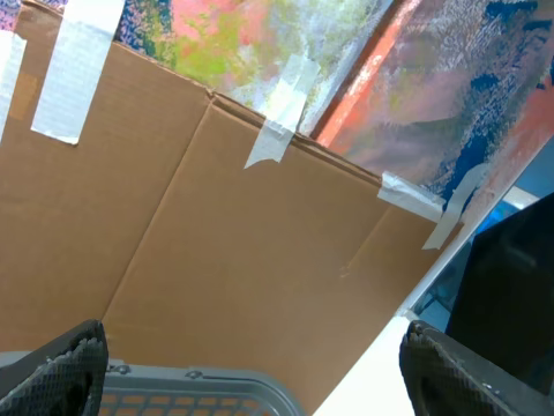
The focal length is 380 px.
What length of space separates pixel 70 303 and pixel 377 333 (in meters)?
0.66

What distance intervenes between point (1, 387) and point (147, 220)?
1.522 ft

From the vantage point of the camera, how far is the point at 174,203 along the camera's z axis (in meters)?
0.51

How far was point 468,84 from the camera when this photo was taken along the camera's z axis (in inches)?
24.45

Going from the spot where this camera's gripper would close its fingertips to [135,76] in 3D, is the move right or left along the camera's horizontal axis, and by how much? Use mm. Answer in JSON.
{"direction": "left", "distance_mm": 152}

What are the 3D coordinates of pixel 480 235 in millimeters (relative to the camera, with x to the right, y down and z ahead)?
(435, 58, 832)

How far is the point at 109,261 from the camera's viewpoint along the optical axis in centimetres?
51.0

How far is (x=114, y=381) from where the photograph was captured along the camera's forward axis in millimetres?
436

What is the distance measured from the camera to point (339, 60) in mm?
513

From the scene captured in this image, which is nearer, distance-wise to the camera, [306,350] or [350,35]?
[350,35]

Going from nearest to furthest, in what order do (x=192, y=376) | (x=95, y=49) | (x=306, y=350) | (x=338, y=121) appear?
(x=95, y=49) < (x=192, y=376) < (x=338, y=121) < (x=306, y=350)

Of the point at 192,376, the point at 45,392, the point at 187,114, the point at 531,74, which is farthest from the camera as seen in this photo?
the point at 531,74

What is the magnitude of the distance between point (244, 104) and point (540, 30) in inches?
19.95

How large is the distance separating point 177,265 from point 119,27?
330mm

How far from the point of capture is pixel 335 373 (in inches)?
35.39

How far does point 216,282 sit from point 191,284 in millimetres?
43

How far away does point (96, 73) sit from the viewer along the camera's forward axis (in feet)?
1.29

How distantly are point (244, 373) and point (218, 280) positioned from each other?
148 millimetres

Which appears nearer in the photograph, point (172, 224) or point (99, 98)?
point (99, 98)

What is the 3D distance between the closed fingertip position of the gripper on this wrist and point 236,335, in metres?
0.64

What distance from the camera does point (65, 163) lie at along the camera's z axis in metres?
0.42

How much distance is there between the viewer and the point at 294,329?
754 mm

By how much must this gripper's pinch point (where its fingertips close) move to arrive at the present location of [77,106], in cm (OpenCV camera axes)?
(-21.4, -14.6, 30.5)

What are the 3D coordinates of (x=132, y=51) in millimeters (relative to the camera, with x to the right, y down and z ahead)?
(-159, -171, 398)

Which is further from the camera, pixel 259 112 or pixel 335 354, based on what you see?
pixel 335 354

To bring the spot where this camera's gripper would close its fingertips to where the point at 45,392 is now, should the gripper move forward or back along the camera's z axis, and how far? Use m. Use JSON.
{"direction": "back", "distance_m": 0.027}

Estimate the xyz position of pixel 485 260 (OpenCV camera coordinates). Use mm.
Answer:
(456, 116, 852)
